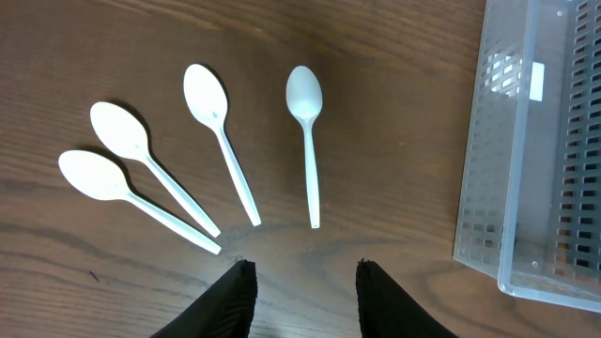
(1) Suppose I mirror this picture across its horizontal axis. Would the white handle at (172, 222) then appear on the left or right?
Solution: Left
(2) As the camera sees it, are both 'the gripper isn't left of the white handle' and 'the white handle isn't right of the gripper' true?
Solution: Yes
